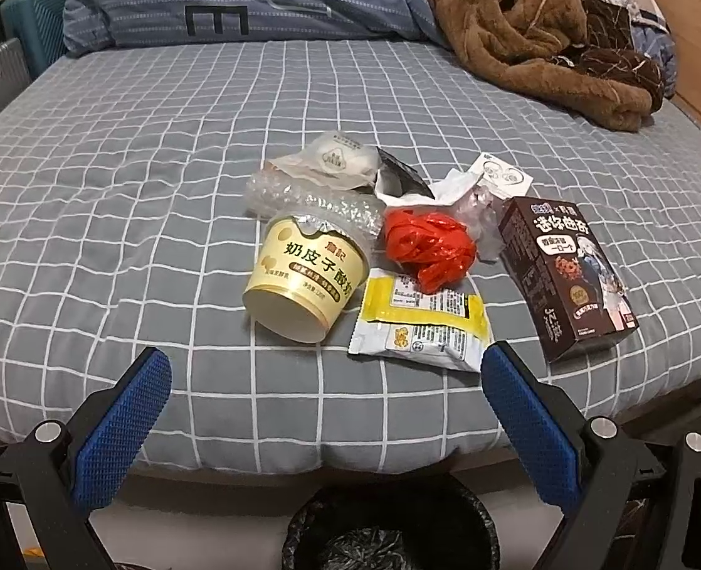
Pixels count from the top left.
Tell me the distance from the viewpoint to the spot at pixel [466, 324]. Around 11.6 inches.
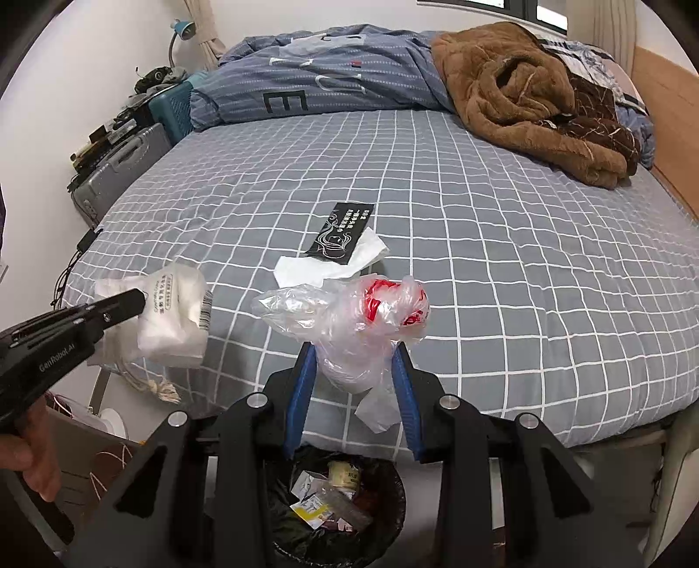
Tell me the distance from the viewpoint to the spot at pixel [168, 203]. Around 19.1 inches.
